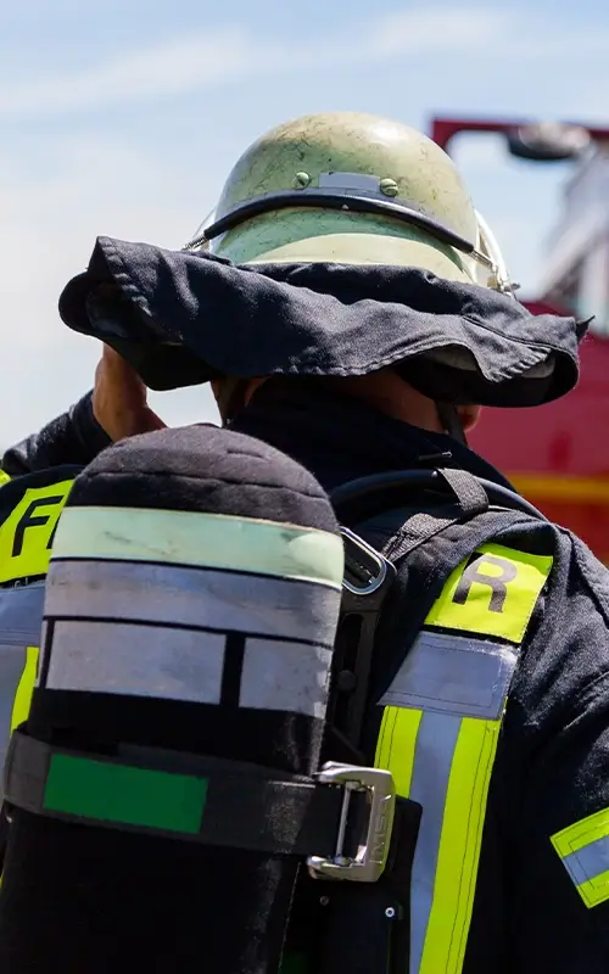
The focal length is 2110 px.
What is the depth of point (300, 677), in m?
1.29
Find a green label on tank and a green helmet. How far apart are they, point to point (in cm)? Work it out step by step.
Green label on tank: at (124, 794), depth ~ 125.7 cm
Green helmet: at (352, 202), depth ~ 169.8 cm
Gap across the image ~ 43.7 cm
Depth gap = 169.8 - 125.7 = 44.1 cm
Total distance = sqrt(gap across the image**2 + depth gap**2) = sqrt(43.7**2 + 44.1**2) = 62.1 cm
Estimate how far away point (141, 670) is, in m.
1.26
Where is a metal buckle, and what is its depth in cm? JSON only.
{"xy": [374, 829], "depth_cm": 133.9}
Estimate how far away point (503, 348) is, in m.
1.58
